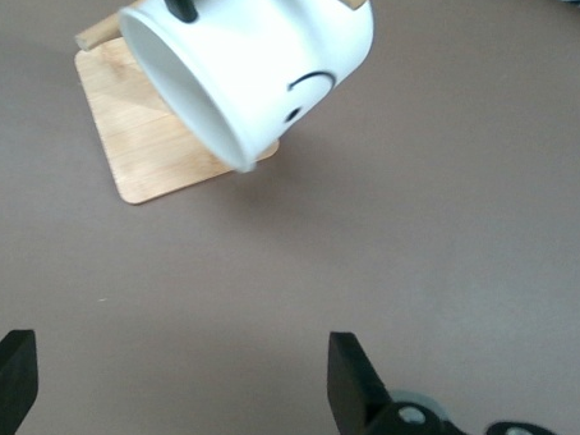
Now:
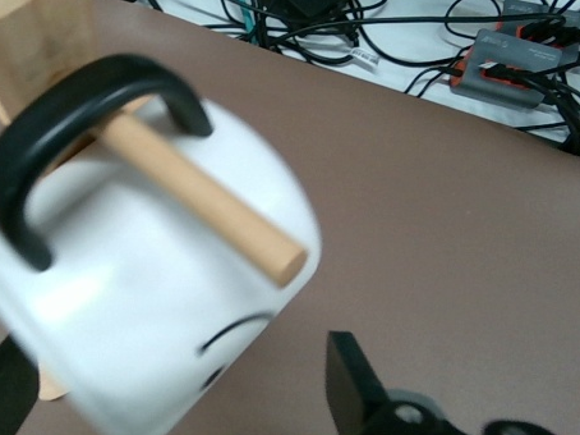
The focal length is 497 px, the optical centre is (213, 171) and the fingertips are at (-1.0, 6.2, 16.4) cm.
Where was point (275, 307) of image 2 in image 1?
[336, 70]
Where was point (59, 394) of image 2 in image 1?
[141, 201]
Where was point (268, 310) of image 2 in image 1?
[332, 71]
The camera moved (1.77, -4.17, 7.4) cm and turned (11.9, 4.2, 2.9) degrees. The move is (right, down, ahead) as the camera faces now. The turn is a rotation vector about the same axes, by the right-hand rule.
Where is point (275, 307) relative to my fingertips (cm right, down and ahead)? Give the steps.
In image 1: (336, 70)
Lens distortion: small
With the camera's turn undone = (336, 70) rotated by (-11.9, -4.2, -2.9) degrees = (293, 170)
Disparity in y = 170 − 307 = -137 px
Pixels from centre = 170 − 171 = -1 px
Depth = (focal length × move down − pixels from centre × move ahead) / disparity = (497 × (-4.17) − (-1) × 7.4) / (-137) = (-2072.49 − (-7.4)) / (-137) = -2065.09 / (-137) = 15.1 cm
Right of the camera = (x − centre x) × depth / focal length = (275 − 213) × 15.1 / 497 = 1.9 cm
Down from the camera = (y − centre y) × depth / focal length = (307 − 171) × 15.1 / 497 = 4.1 cm
Offset = (right, down, depth) − fingertips = (1.9, 4.1, 15.1) − (-1.0, 6.2, 16.4) = (2.9, -2.1, -1.3) cm
If I closed now, would that point be between the fingertips? no
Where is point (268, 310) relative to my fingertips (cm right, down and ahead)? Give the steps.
In image 1: (332, 71)
Lens distortion: small
With the camera's turn undone = (332, 71) rotated by (-11.9, -4.2, -2.9) degrees = (290, 171)
Disparity in y = 171 − 310 = -139 px
Pixels from centre = 171 − 171 = 0 px
Depth = (focal length × move down − pixels from centre × move ahead) / disparity = (497 × (-4.17) − 0 × 7.4) / (-139) = (-2072.49 − 0) / (-139) = -2072.49 / (-139) = 14.9 cm
Right of the camera = (x − centre x) × depth / focal length = (268 − 213) × 14.9 / 497 = 1.6 cm
Down from the camera = (y − centre y) × depth / focal length = (310 − 171) × 14.9 / 497 = 4.2 cm
Offset = (right, down, depth) − fingertips = (1.6, 4.2, 14.9) − (-1.0, 6.2, 16.4) = (2.6, -2.0, -1.5) cm
If I closed now, would that point be between the fingertips? no
